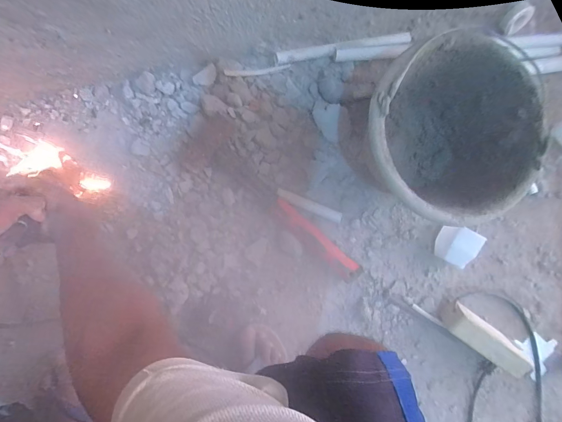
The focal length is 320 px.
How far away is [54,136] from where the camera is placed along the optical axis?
0.576 meters

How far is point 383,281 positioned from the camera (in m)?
0.593

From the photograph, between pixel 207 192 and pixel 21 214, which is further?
pixel 207 192

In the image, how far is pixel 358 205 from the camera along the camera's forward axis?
59.3cm

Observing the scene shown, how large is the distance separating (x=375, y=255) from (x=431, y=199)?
0.455ft

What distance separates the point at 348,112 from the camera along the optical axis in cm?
56.9

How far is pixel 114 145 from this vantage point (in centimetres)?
58.1

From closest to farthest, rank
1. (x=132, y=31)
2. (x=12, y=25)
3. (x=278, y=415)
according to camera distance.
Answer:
(x=278, y=415), (x=12, y=25), (x=132, y=31)

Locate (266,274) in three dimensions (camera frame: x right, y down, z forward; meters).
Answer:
(-0.026, 0.118, 0.588)

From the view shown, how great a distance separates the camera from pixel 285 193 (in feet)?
1.882

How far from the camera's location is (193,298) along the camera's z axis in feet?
1.842

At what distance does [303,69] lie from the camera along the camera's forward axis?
0.579 metres

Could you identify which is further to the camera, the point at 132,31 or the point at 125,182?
the point at 125,182

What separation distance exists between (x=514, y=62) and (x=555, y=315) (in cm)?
49.7

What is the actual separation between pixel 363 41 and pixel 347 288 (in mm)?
437

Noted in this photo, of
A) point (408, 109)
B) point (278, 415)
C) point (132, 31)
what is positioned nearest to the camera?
point (278, 415)

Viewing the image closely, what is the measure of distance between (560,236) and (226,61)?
710 mm

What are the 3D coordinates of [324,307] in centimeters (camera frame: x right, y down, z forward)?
(8.0, 17.8, 58.8)

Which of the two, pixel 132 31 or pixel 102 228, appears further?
pixel 102 228

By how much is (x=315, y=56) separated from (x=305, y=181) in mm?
220

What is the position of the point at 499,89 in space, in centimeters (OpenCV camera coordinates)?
(32.6, -18.1, 47.7)

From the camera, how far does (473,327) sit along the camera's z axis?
539 mm

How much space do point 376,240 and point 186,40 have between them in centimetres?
45.9
